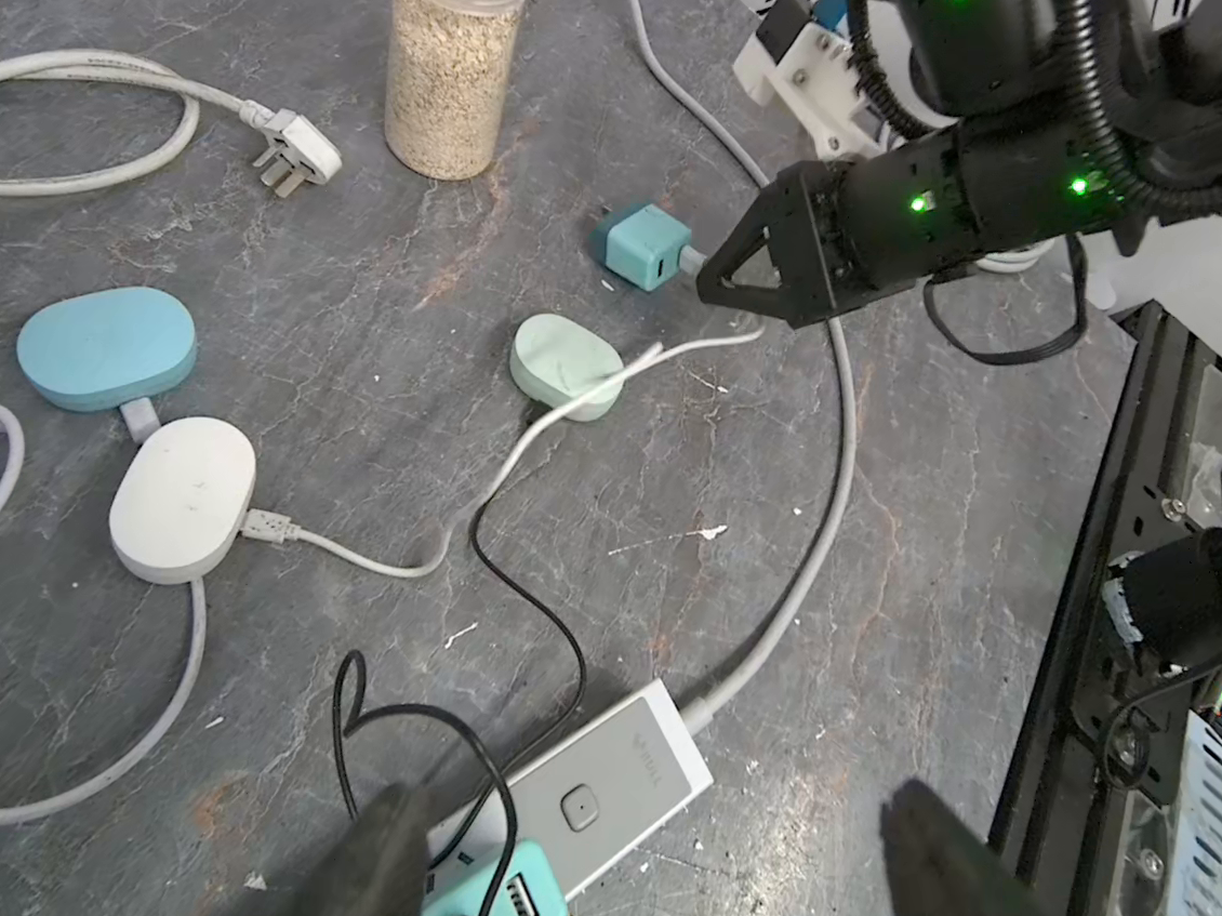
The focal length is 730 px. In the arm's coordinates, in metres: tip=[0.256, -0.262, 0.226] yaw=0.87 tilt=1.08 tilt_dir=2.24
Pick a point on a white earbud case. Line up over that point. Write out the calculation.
White earbud case: pixel (180, 502)
Going straight down, the gripper lands at: (467, 854)
Offset right in the picture: about -0.114 m
Offset up in the picture: about 0.105 m
Picture right, in the arm's axes = (cos(yaw), sin(yaw)) = (cos(0.87), sin(0.87)) = (0.645, 0.764)
Picture up, in the arm's axes = (-sin(yaw), cos(yaw)) = (-0.764, 0.645)
Move = offset right * picture right + offset up * picture up = -0.114 * (0.645, 0.764) + 0.105 * (-0.764, 0.645) = (-0.154, -0.019) m
New position = tip + move = (0.256, -0.262) + (-0.154, -0.019) = (0.102, -0.281) m
Distance to move = sqrt((-0.154)^2 + (-0.019)^2) = 0.155 m
Lined up already (within 0.02 m)? 0.155 >= 0.02, so no
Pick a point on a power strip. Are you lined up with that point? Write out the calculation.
Power strip: pixel (618, 782)
Going straight down, the gripper lands at: (467, 854)
Offset right in the picture: about 0.059 m
Offset up in the picture: about 0.023 m
Picture right, in the arm's axes = (cos(yaw), sin(yaw)) = (cos(0.87), sin(0.87)) = (0.645, 0.764)
Picture up, in the arm's axes = (-sin(yaw), cos(yaw)) = (-0.764, 0.645)
Move = offset right * picture right + offset up * picture up = 0.059 * (0.645, 0.764) + 0.023 * (-0.764, 0.645) = (0.020, 0.060) m
New position = tip + move = (0.256, -0.262) + (0.020, 0.060) = (0.276, -0.202) m
Distance to move = sqrt(0.020^2 + 0.060^2) = 0.063 m
Lined up (within 0.02 m)? 0.063 >= 0.02, so no
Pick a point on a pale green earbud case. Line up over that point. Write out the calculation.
Pale green earbud case: pixel (569, 367)
Going straight down, the gripper lands at: (467, 854)
Offset right in the picture: about 0.030 m
Offset up in the picture: about 0.198 m
Picture right, in the arm's axes = (cos(yaw), sin(yaw)) = (cos(0.87), sin(0.87)) = (0.645, 0.764)
Picture up, in the arm's axes = (-sin(yaw), cos(yaw)) = (-0.764, 0.645)
Move = offset right * picture right + offset up * picture up = 0.030 * (0.645, 0.764) + 0.198 * (-0.764, 0.645) = (-0.132, 0.151) m
New position = tip + move = (0.256, -0.262) + (-0.132, 0.151) = (0.124, -0.111) m
Distance to move = sqrt((-0.132)^2 + 0.151^2) = 0.201 m
Lined up already (within 0.02 m)? 0.201 >= 0.02, so no
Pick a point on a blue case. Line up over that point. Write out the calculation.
Blue case: pixel (107, 350)
Going straight down, the gripper lands at: (467, 854)
Offset right in the picture: about -0.157 m
Offset up in the picture: about 0.162 m
Picture right, in the arm's axes = (cos(yaw), sin(yaw)) = (cos(0.87), sin(0.87)) = (0.645, 0.764)
Picture up, in the arm's axes = (-sin(yaw), cos(yaw)) = (-0.764, 0.645)
Move = offset right * picture right + offset up * picture up = -0.157 * (0.645, 0.764) + 0.162 * (-0.764, 0.645) = (-0.225, -0.015) m
New position = tip + move = (0.256, -0.262) + (-0.225, -0.015) = (0.031, -0.277) m
Distance to move = sqrt((-0.225)^2 + (-0.015)^2) = 0.225 m
Lined up already (within 0.02 m)? 0.225 >= 0.02, so no
